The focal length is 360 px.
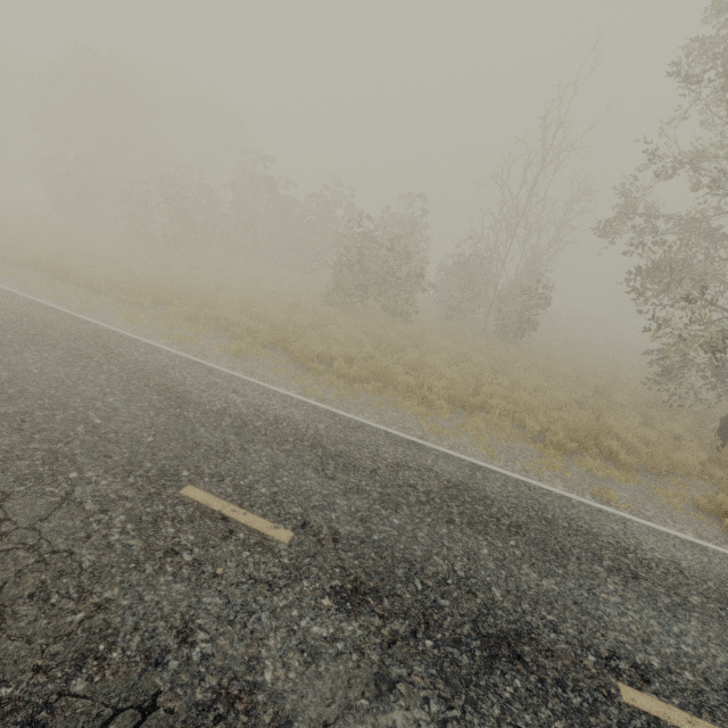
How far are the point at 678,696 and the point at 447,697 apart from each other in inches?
93.5

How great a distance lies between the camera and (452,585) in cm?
407

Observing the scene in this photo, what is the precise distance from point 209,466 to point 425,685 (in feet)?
11.6

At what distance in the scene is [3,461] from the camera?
4289 mm

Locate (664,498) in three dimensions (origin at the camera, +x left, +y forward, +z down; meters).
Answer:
(-6.33, 7.66, 2.84)

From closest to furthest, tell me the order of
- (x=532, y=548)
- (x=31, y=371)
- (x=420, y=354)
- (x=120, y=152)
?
(x=532, y=548), (x=31, y=371), (x=420, y=354), (x=120, y=152)

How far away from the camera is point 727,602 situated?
4875 millimetres

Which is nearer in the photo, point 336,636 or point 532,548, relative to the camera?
point 336,636

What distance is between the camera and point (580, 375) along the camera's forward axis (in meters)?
14.4

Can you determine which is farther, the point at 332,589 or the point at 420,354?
the point at 420,354

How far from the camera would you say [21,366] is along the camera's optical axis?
249 inches

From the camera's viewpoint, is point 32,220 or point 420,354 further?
point 32,220

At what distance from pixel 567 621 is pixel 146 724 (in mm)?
4006

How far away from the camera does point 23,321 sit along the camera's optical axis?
8227 mm

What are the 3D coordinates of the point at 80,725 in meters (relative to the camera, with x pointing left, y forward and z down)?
(1.88, 2.41, 2.39)

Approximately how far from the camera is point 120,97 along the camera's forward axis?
1100 inches

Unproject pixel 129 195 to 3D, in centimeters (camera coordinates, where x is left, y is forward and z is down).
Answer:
(1419, 2198, -1020)

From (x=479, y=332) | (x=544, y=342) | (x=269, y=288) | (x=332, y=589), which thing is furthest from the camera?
(x=544, y=342)

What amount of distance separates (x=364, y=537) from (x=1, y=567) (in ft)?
11.3

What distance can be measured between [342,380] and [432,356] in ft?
16.0

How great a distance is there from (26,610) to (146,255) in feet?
70.5

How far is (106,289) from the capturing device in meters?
13.0

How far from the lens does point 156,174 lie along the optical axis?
28719 mm
